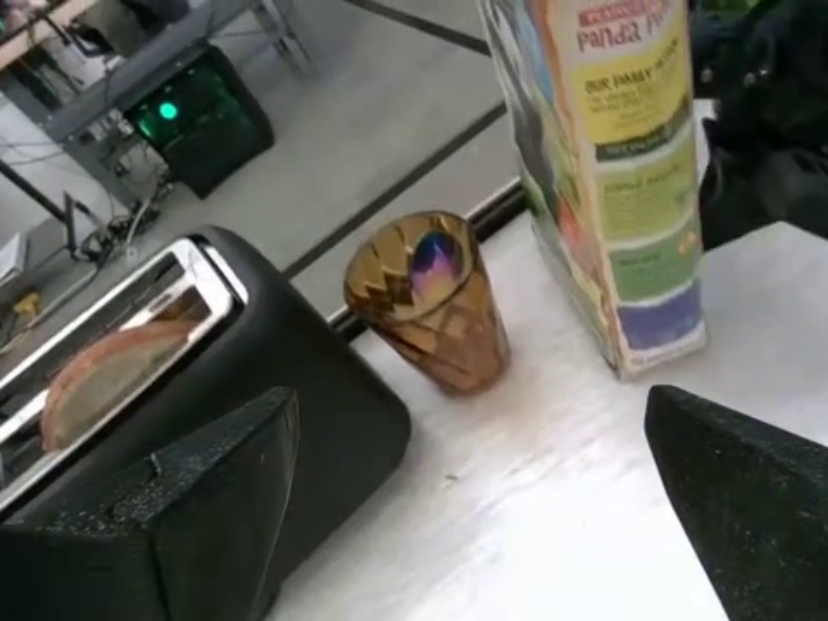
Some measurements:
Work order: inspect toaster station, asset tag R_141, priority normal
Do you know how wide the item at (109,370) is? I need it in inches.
1.1
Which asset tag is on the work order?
R_141
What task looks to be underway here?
Probably a breakfast or toast-making task
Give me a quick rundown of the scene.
A gripper is over a white tabletop with a black toaster, a patterned amber cup and a tall printed box. There's bread in the toaster and a shiny, multicolored utensil in the cup. Behind the table are a gray floor, cables and some equipment with a green light.
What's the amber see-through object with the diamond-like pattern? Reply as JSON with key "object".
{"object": "cup"}
